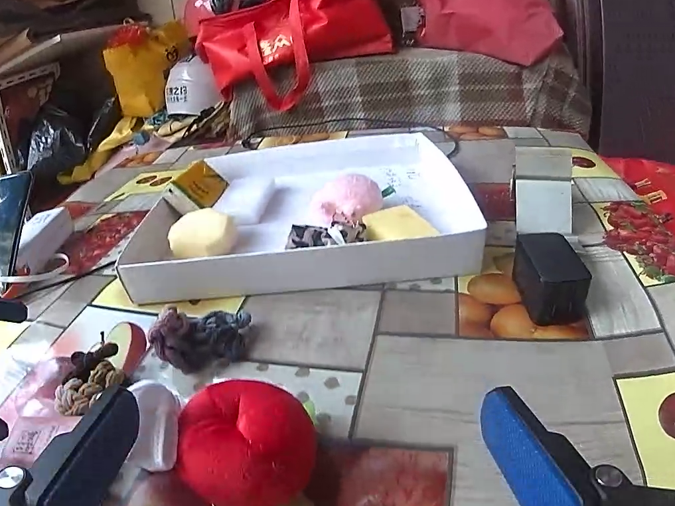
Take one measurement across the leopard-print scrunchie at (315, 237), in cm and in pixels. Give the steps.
Actual size ≈ 6.1 cm
Edge pixels: (287, 237), (365, 232)
Size in the image = √((365 − 287)² + (237 − 232)²) = 78 px
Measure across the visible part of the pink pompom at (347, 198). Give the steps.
Actual size ≈ 6.2 cm
Edge pixels: (312, 200), (382, 198)
Size in the image = √((382 − 312)² + (200 − 198)²) = 70 px
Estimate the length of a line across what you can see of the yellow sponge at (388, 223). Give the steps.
Actual size ≈ 4.9 cm
Edge pixels: (366, 226), (426, 220)
Size in the image = √((426 − 366)² + (226 − 220)²) = 60 px
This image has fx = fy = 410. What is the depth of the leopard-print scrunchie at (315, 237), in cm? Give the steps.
Distance from the camera = focal length × actual size ÷ size in the image = 410 × 6.1 ÷ 78 = 32.1 cm
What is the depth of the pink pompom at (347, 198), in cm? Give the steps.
Distance from the camera = focal length × actual size ÷ size in the image = 410 × 6.2 ÷ 70 = 36.3 cm
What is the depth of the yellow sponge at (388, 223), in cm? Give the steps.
Distance from the camera = focal length × actual size ÷ size in the image = 410 × 4.9 ÷ 60 = 33.5 cm
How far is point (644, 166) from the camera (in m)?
0.543
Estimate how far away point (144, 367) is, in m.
0.265
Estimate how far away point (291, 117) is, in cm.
80.1
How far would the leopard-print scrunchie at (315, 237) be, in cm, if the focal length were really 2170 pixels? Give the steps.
Distance from the camera = focal length × actual size ÷ size in the image = 2170 × 6.1 ÷ 78 = 169.7 cm
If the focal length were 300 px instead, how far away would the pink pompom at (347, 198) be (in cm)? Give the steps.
Distance from the camera = focal length × actual size ÷ size in the image = 300 × 6.2 ÷ 70 = 26.6 cm
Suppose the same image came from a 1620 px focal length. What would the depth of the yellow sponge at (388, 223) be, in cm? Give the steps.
Distance from the camera = focal length × actual size ÷ size in the image = 1620 × 4.9 ÷ 60 = 132.3 cm
